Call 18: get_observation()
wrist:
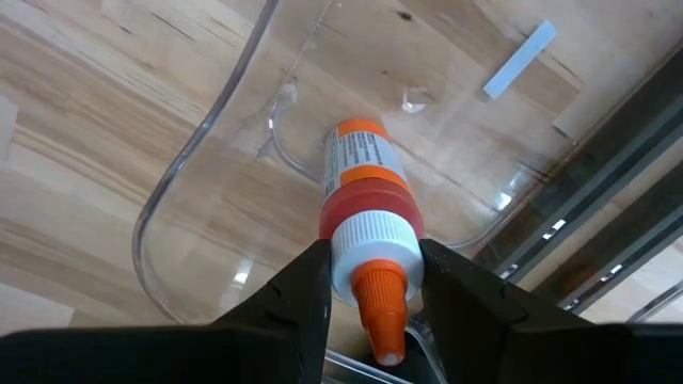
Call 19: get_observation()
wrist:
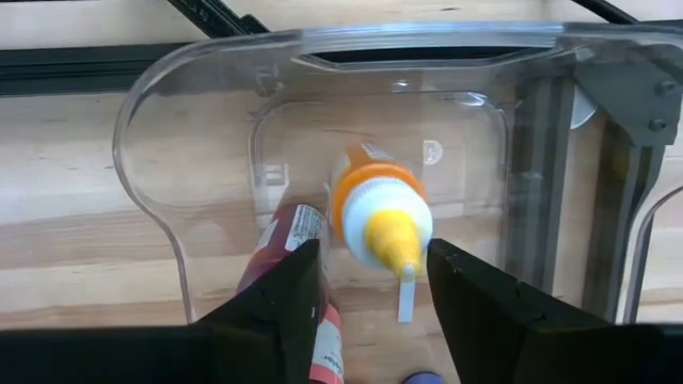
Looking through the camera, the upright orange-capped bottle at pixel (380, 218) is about 10 cm away.
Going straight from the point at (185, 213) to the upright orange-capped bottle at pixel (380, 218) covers 14 cm.
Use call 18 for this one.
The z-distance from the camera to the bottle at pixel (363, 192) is 11 cm.
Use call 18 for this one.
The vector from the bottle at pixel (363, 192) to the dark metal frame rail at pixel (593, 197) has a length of 15 cm.
